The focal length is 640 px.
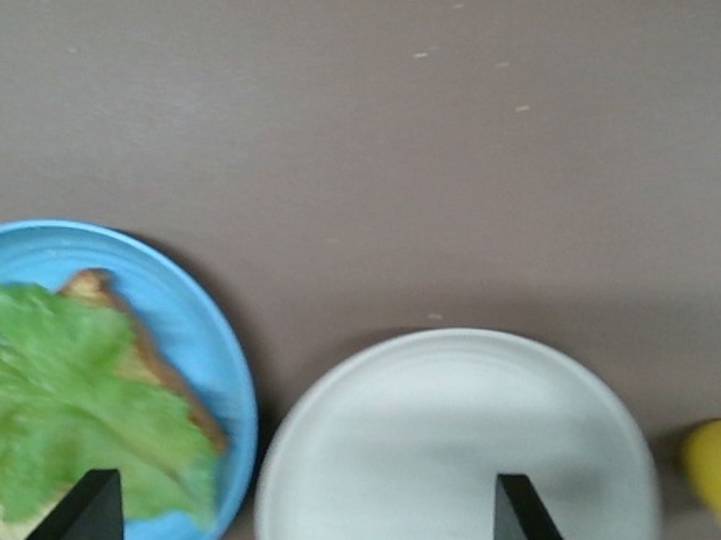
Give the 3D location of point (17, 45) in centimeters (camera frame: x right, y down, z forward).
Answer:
(-17.8, -11.7, 32.5)

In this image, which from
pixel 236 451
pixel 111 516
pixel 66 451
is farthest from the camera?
pixel 236 451

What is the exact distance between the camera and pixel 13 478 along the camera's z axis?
1.002ft

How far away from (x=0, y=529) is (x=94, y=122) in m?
0.213

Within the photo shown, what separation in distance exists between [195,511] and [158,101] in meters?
0.210

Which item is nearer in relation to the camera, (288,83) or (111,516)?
(111,516)

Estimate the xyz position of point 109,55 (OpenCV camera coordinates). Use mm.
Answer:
(-129, -111, 324)

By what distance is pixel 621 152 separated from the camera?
324 mm

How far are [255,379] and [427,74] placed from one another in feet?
0.597

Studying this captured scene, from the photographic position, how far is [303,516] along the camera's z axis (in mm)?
336

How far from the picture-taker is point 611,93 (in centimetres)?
32.1

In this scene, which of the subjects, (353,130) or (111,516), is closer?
(111,516)

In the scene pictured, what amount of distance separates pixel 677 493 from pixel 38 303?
13.55 inches

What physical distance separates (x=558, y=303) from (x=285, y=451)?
0.525 feet

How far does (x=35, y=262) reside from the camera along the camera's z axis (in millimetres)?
329

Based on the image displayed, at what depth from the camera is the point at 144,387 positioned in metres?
0.314

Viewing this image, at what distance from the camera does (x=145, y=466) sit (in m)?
0.313

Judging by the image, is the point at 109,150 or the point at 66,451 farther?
the point at 109,150

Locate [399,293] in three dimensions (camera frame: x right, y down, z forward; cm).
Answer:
(2.0, 1.2, 33.5)

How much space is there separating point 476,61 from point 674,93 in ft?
0.333

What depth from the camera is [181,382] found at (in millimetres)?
324

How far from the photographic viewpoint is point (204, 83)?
1.064ft

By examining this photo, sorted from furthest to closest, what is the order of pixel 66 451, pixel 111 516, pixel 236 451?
pixel 236 451 → pixel 66 451 → pixel 111 516
